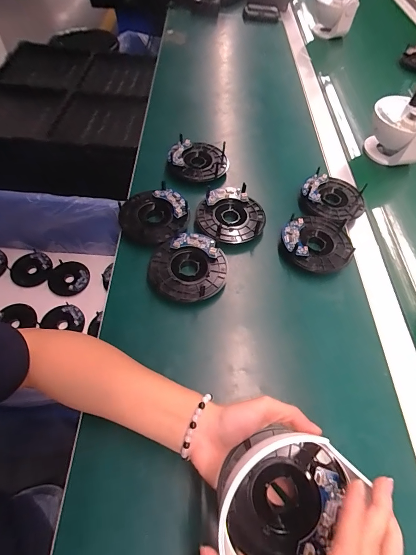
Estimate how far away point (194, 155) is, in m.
0.523
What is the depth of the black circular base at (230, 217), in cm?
47.0
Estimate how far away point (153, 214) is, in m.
0.457
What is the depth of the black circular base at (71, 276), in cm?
82.8
